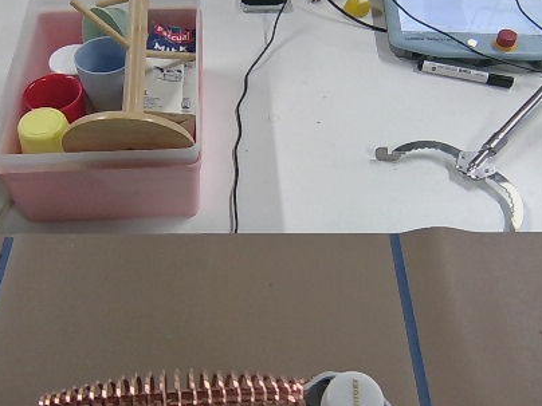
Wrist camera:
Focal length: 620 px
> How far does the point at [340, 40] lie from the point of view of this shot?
103.6 centimetres
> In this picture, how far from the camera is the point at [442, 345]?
57.5 centimetres
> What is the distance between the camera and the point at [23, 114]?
77.2 centimetres
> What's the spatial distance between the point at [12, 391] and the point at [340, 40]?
74.4 centimetres
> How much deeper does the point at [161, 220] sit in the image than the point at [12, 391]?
24.7 centimetres
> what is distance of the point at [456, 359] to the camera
56.6 centimetres
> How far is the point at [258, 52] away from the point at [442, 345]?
60.0 centimetres
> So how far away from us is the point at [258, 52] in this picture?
101.1 centimetres
